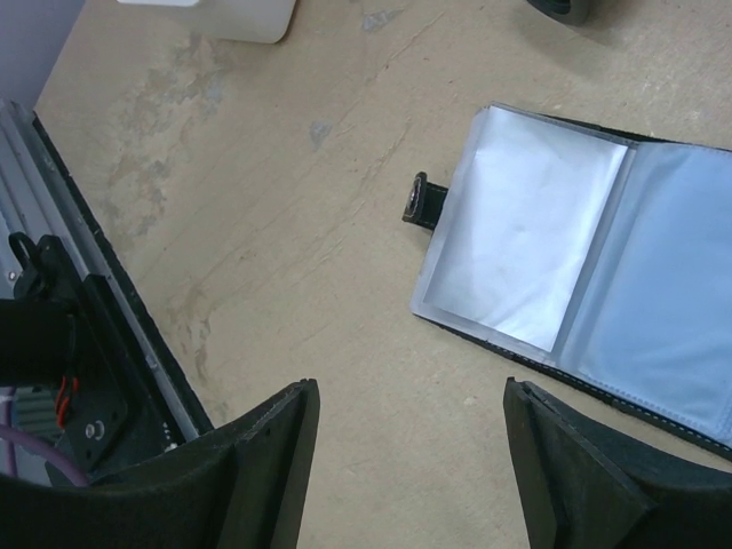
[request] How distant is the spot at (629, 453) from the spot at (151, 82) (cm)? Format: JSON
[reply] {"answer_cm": 42.8}
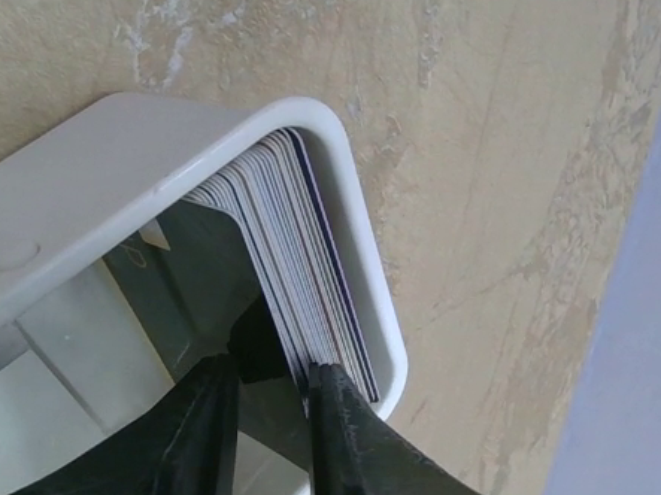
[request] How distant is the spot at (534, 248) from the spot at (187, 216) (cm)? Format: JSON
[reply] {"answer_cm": 24.3}
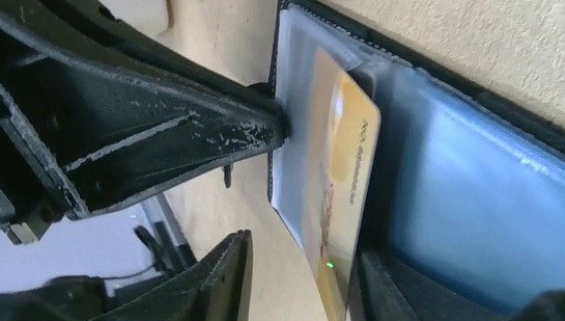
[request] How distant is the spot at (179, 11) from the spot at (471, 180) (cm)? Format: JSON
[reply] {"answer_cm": 26.5}
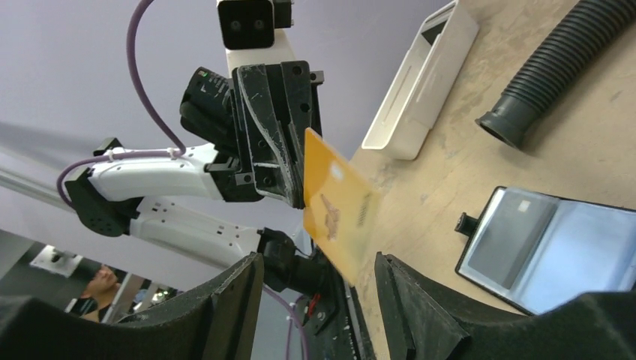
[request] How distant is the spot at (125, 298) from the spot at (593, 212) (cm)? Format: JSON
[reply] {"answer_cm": 135.2}
